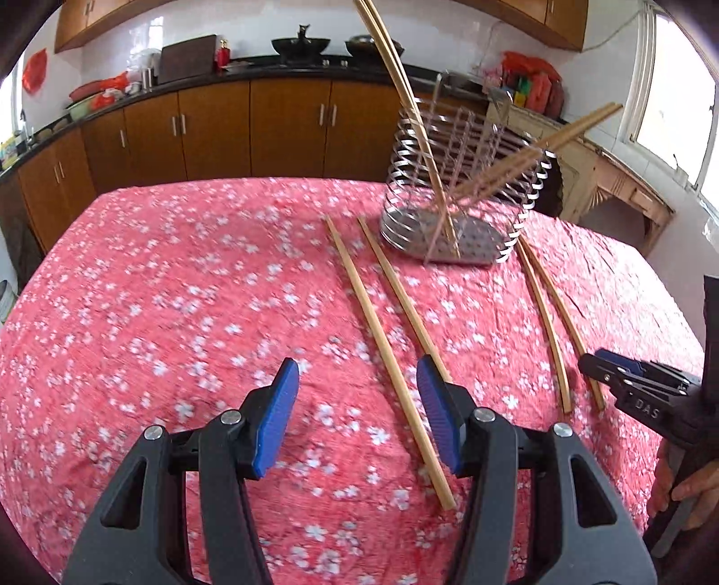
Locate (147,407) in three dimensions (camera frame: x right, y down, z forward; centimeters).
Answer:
(-12.7, 6.9, 12.0)

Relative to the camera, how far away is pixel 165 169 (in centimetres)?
112.4

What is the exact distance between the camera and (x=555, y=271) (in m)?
0.280

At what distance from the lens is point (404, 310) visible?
20.2 centimetres

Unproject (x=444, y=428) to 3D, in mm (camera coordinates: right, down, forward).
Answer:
(27, 43, 78)

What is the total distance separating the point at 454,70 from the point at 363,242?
1890mm

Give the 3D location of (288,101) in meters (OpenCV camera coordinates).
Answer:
(-0.321, -0.866, 1.012)

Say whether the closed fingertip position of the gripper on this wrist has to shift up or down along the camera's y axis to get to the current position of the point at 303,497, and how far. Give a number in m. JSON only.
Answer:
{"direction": "down", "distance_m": 0.066}

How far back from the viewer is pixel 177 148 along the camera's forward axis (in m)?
1.058

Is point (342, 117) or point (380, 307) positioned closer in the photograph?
point (380, 307)

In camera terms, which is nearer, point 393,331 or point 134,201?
point 393,331

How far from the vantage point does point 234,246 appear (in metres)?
0.230

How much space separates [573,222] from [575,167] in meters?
0.178

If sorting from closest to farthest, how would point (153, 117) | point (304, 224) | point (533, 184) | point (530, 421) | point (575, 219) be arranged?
point (530, 421)
point (533, 184)
point (304, 224)
point (575, 219)
point (153, 117)

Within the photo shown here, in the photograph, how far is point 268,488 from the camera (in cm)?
10.8

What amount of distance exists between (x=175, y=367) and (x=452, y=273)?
0.233 m

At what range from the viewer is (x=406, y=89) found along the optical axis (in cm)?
16.7

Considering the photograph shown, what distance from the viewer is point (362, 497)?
0.112m

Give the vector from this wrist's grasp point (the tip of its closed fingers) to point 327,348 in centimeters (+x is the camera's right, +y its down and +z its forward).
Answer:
(-1.9, 0.0, 4.2)

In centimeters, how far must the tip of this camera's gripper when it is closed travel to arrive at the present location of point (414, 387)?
5.1

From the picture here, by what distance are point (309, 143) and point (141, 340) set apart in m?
1.285

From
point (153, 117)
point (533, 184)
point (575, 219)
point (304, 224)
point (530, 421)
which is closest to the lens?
point (530, 421)

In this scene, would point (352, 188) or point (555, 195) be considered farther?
point (555, 195)

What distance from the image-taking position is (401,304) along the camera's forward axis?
0.672ft

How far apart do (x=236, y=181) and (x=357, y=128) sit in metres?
1.062

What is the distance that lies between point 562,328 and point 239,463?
27.4 centimetres

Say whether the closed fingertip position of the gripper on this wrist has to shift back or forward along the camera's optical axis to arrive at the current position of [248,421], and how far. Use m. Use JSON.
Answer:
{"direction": "back", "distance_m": 0.056}
